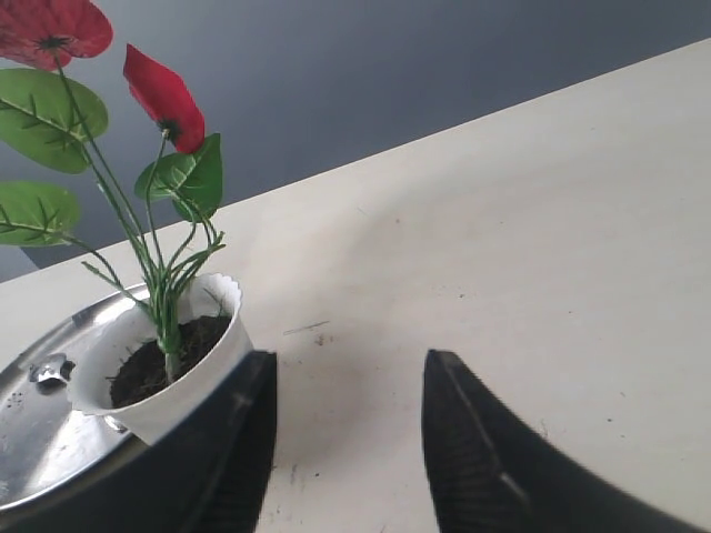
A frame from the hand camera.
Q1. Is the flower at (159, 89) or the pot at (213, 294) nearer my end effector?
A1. the pot

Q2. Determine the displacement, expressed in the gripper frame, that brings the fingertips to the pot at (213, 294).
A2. 3.9 inches to the left, 4.1 inches down, 10.5 inches forward

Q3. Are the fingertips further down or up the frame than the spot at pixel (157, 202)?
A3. down

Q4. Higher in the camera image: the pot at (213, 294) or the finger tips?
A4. the pot at (213, 294)

